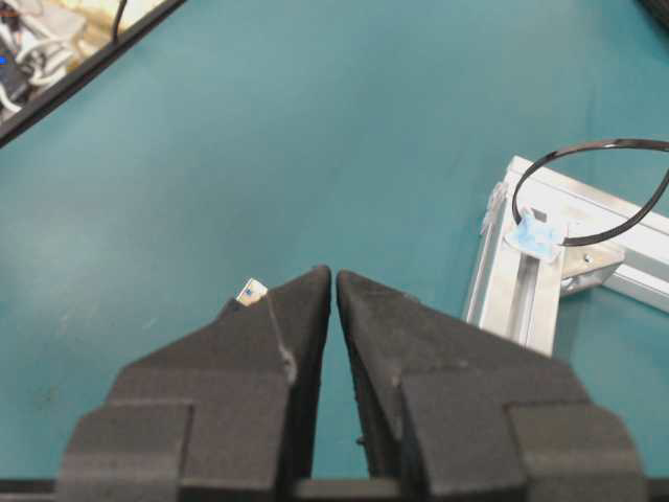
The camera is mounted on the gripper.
the point at 453,95 z distance from camera:
37.7 centimeters
the point at 651,317 distance to camera:
30.8 centimeters
the point at 405,228 camera range:
30.7 centimeters
real distance the point at 614,402 to the point at 453,95:
18.7 centimeters
closer to viewer the point at 248,23 vs the point at 614,402:
The point at 614,402
3D dist the point at 248,23 to the point at 651,317:
25.6 centimeters
the point at 603,438 depth value:
6.9 centimeters
the point at 211,68 ↔ the point at 603,438 distance:
31.1 centimeters
